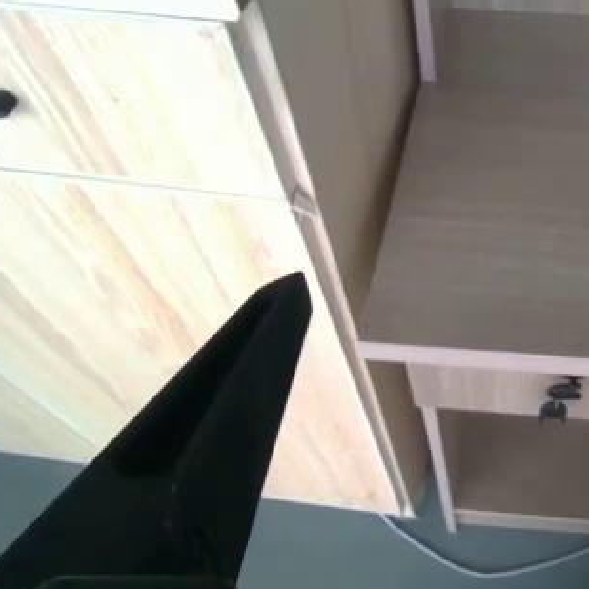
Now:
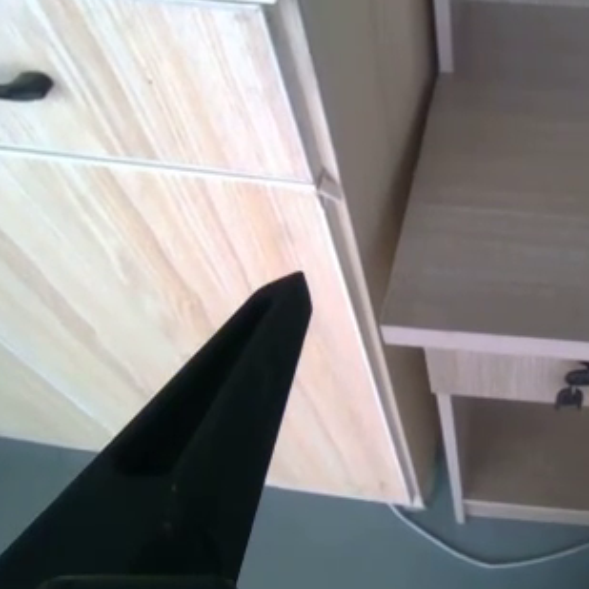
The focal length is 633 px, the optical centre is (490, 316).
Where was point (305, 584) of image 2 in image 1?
out of view
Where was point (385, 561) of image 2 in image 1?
[376, 571]
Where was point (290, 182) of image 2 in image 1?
[263, 198]
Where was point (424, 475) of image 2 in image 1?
[413, 485]
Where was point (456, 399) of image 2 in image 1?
[441, 412]
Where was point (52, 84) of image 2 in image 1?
[16, 102]
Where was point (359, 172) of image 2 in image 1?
[336, 186]
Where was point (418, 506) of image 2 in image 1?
[408, 515]
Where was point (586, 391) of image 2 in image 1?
[569, 405]
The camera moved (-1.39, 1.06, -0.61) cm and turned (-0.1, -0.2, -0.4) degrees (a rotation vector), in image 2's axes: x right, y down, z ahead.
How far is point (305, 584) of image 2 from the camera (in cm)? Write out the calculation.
In image 1: out of view, so can't triangulate
Depth by eye ~ 104.9 cm
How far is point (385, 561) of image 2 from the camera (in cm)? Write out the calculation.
In image 1: (376, 571)
Lens distortion: small
Without the rotation = (376, 571) rotated by (0.1, 0.2, 0.4) degrees = (377, 569)
Parallax in x = 377 - 385 = -8 px, too small to triangulate
Depth by eye ~ 107.0 cm
